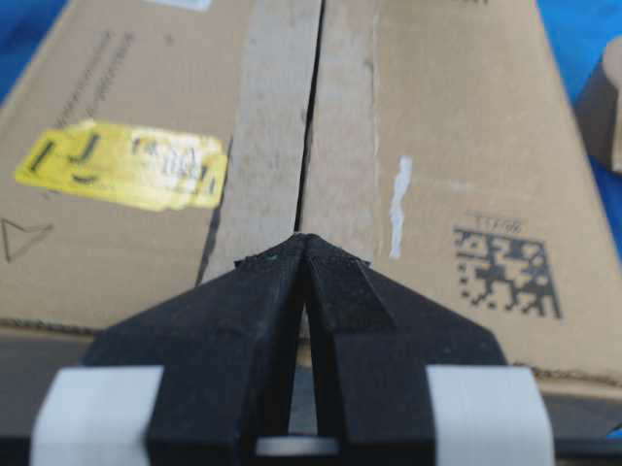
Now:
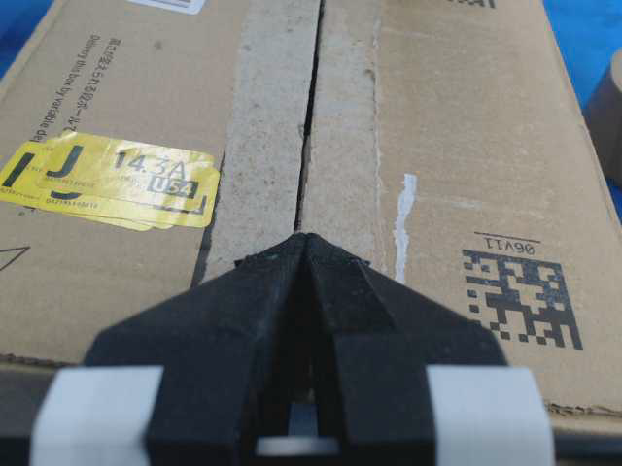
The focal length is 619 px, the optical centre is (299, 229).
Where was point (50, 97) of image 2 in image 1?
[69, 89]
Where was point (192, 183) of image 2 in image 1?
[202, 167]
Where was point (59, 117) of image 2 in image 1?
[78, 108]
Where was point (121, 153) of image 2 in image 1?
[137, 140]
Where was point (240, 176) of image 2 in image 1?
[246, 160]
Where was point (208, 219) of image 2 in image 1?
[217, 199]
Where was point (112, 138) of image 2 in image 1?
[127, 126]
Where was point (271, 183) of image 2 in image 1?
[275, 166]
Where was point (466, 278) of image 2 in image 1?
[457, 254]
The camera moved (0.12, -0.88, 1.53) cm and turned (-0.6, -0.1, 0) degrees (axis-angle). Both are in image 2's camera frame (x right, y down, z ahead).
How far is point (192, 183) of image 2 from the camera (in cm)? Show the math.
Same point in image 1: (202, 167)
Lens distortion: small
With the camera's turn undone = (202, 167) rotated by (0.6, 0.1, 0) degrees = (203, 160)
Disparity in y = 160 - 183 = -23 px
Pixels from centre = 160 - 229 = -69 px
Depth = (focal length * move down - pixels from centre * move ahead) / disparity = (619 * (-0.88) - (-69) * 1.53) / (-23) = (-544.72 - (-105.57)) / (-23) = -439.15 / (-23) = 19.1 cm
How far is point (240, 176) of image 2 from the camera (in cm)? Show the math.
Same point in image 1: (246, 160)
Lens distortion: small
With the camera's turn undone = (246, 160) rotated by (0.6, 0.1, 0) degrees = (247, 153)
Disparity in y = 153 - 176 = -23 px
Pixels from centre = 153 - 229 = -76 px
Depth = (focal length * move down - pixels from centre * move ahead) / disparity = (619 * (-0.88) - (-76) * 1.53) / (-23) = (-544.72 - (-116.28)) / (-23) = -428.44 / (-23) = 18.6 cm
